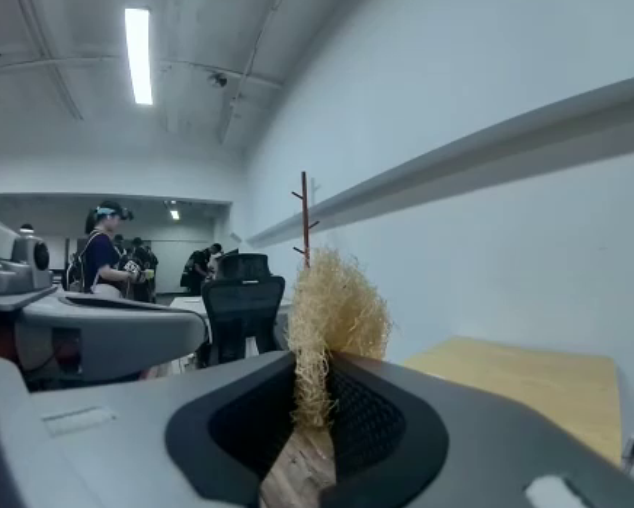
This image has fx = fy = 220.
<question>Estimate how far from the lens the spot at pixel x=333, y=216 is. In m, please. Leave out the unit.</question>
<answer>1.54</answer>
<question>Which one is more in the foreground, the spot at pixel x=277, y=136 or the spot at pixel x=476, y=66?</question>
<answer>spot at pixel x=476, y=66</answer>
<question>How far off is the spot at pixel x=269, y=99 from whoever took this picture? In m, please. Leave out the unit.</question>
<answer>2.27</answer>
